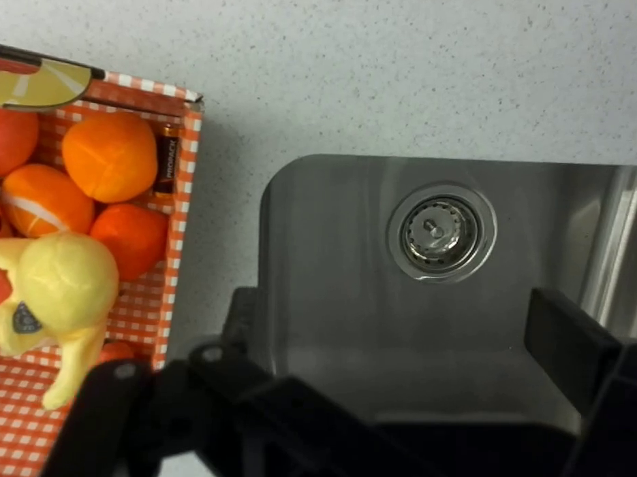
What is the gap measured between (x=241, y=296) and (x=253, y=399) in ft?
0.192

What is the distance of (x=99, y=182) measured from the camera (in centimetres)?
29.3

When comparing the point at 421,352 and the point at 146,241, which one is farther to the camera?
the point at 421,352

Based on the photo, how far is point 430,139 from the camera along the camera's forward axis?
0.351 meters

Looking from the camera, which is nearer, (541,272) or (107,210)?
(107,210)

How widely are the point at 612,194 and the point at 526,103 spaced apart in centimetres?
22.0

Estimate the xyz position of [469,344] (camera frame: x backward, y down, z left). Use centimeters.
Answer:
(-57.3, 12.0, -16.9)

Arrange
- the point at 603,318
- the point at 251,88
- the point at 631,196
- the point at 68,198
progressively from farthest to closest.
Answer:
the point at 603,318, the point at 631,196, the point at 251,88, the point at 68,198

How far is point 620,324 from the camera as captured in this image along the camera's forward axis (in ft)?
1.752

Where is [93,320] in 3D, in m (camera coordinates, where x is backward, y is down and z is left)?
(-0.257, 0.043, 0.118)

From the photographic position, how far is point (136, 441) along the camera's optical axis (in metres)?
0.096

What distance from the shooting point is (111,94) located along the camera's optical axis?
0.282 meters

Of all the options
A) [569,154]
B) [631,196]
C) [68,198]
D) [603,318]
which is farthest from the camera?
[603,318]

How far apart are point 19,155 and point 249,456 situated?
0.270 m

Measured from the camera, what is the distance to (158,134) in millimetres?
317

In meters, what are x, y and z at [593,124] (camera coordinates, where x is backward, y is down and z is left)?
(-0.355, -0.079, -0.189)

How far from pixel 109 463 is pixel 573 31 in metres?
0.366

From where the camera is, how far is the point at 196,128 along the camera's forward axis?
0.244m

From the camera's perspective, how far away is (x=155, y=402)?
4.18 inches

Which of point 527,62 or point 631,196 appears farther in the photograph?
point 631,196

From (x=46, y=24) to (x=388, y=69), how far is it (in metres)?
0.222

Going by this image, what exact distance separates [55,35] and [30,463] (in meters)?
0.276

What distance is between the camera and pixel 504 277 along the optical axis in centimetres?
55.0
